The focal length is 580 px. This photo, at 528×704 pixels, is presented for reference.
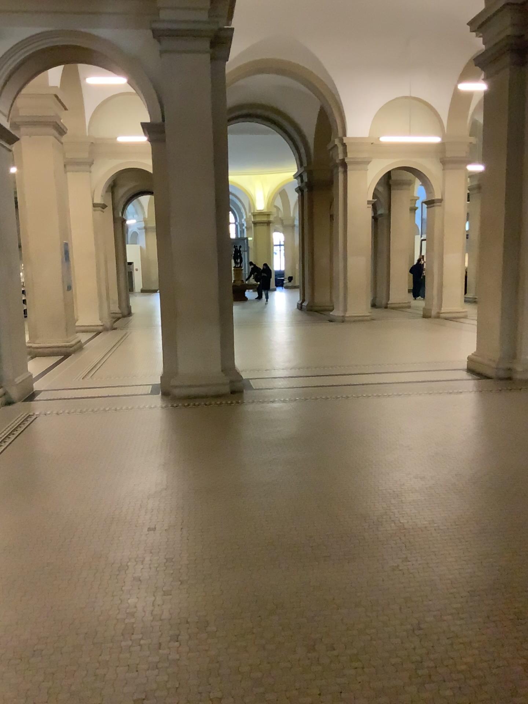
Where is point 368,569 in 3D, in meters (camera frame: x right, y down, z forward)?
(0.53, 1.13, 2.93)

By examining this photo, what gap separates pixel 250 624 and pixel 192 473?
6.13 feet

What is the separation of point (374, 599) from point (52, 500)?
88.6 inches

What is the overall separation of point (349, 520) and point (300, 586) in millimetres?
785

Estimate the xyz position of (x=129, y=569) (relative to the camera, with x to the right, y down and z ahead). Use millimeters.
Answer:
(-683, 1151, 2982)

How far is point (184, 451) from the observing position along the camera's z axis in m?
4.77

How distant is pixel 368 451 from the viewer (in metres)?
4.68

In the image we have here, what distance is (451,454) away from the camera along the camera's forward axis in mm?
4551

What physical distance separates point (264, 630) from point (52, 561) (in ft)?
4.19

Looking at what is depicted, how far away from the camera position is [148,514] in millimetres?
3633

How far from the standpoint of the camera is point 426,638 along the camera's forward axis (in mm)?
2402

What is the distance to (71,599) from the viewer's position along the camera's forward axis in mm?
2721

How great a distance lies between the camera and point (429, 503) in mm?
3695

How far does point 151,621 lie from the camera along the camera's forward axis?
254 centimetres

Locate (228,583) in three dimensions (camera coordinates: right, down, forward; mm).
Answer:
(-168, 1161, 2836)

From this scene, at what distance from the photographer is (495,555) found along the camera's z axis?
3039 mm
